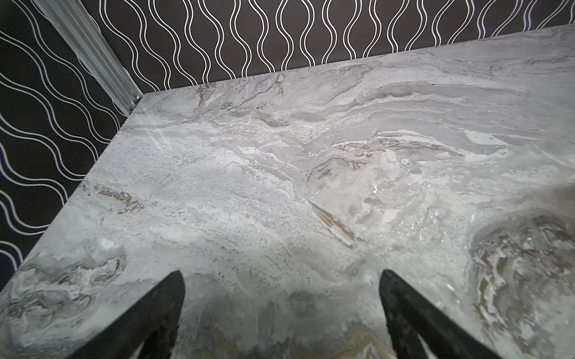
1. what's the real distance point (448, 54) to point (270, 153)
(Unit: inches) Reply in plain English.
Point (448, 54) and point (270, 153) sit about 13.9 inches from each other.
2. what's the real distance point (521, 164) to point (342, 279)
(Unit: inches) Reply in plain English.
Point (521, 164) and point (342, 279) sit about 8.0 inches from each other.
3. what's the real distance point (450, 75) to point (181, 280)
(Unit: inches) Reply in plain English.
Point (450, 75) and point (181, 280) sit about 16.0 inches from each other.
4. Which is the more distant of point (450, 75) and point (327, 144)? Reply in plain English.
Between point (327, 144) and point (450, 75), the one that lies farther from the camera is point (450, 75).
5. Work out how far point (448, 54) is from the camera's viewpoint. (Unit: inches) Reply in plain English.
From the viewpoint of this photo, point (448, 54) is 13.5 inches away.
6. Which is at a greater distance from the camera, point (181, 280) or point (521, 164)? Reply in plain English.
Between point (181, 280) and point (521, 164), the object deeper in the scene is point (521, 164).
